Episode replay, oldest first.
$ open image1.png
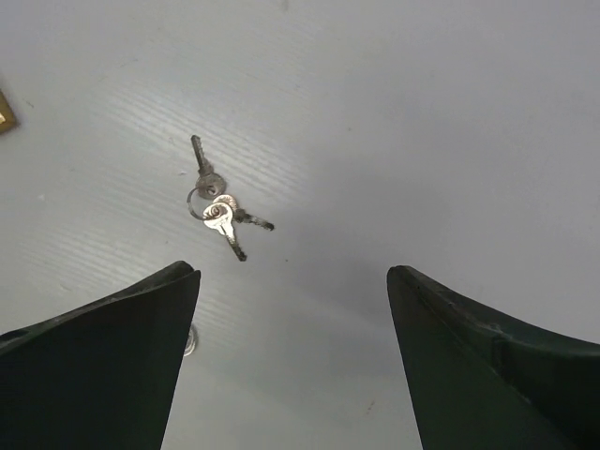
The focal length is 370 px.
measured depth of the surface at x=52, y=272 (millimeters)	242
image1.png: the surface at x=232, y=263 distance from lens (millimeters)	250
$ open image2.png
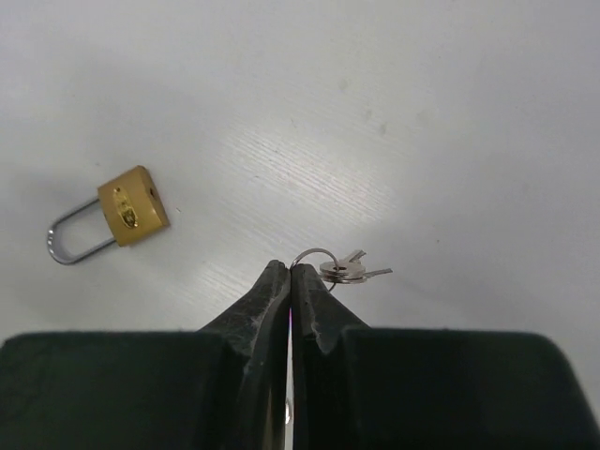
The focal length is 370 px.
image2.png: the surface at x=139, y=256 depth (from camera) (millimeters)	318
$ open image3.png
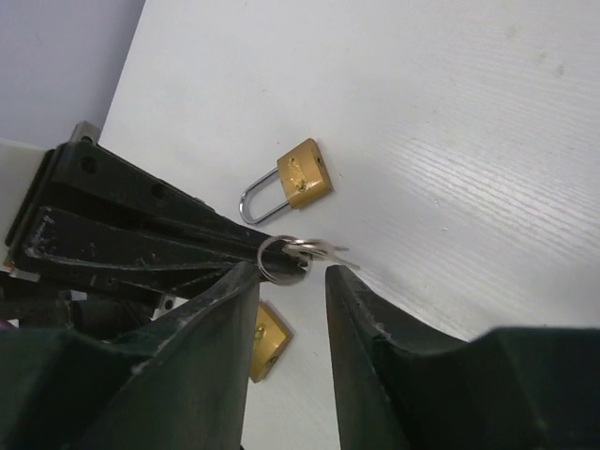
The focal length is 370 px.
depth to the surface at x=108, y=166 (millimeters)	169
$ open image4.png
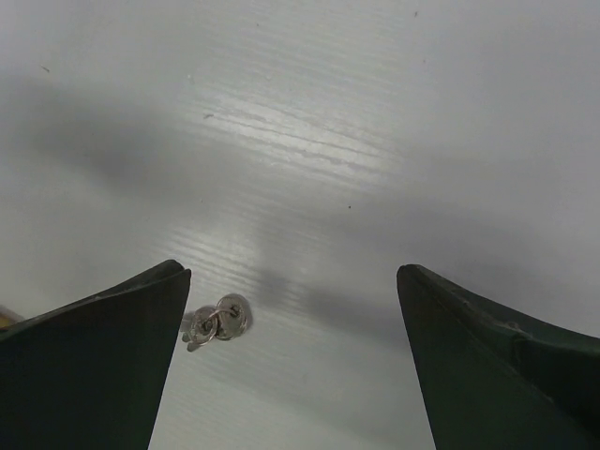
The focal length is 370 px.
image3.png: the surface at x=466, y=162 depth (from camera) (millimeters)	280
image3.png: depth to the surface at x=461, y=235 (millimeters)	277
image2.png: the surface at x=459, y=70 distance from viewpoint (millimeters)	273
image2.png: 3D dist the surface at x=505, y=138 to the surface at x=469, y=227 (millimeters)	70
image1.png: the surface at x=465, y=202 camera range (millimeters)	259
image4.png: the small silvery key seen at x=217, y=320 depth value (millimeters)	204
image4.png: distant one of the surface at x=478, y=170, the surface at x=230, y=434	surface at x=230, y=434
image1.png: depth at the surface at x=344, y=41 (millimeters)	250
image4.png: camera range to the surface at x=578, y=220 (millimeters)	172
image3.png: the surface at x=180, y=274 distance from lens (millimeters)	197
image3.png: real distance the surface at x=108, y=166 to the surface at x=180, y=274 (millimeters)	65
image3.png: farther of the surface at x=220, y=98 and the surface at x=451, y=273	surface at x=220, y=98
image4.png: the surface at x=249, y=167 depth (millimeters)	198
